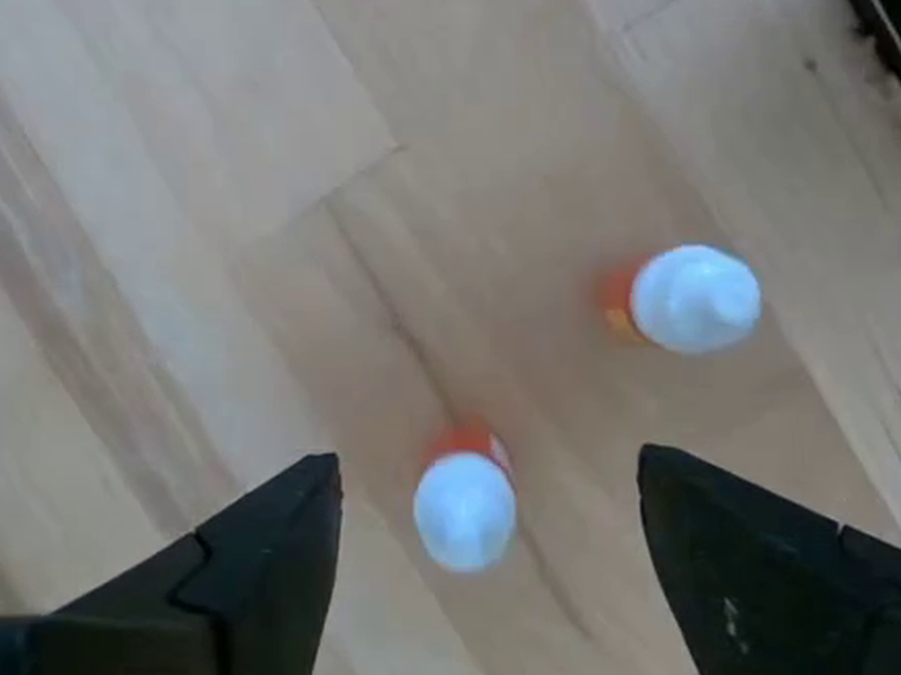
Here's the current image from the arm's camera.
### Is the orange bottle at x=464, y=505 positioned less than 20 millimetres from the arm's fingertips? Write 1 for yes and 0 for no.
1

